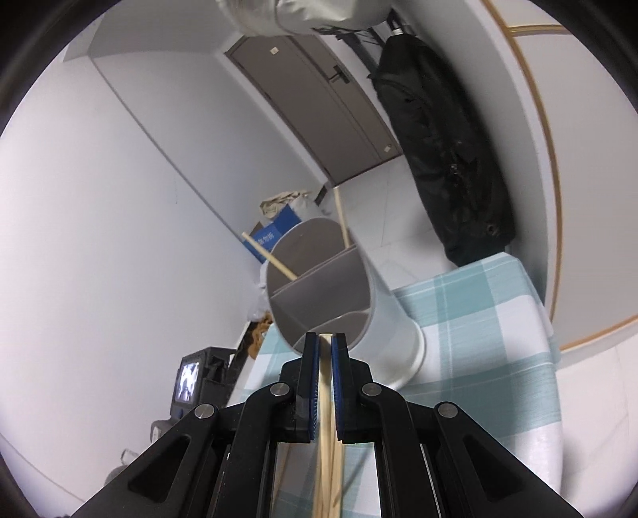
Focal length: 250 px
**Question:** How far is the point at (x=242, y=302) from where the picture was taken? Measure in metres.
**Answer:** Approximately 1.319 metres.

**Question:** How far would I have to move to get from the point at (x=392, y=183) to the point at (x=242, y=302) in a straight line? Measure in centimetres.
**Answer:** Somewhere around 133.5 centimetres.

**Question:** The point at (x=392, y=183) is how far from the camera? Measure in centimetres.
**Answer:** Approximately 170.1 centimetres.

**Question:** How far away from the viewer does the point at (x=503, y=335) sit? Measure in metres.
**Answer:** Depth: 0.198 metres.

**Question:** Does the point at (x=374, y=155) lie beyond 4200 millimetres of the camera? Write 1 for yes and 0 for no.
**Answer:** 0

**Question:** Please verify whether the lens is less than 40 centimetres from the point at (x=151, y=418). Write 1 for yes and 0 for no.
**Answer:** 0

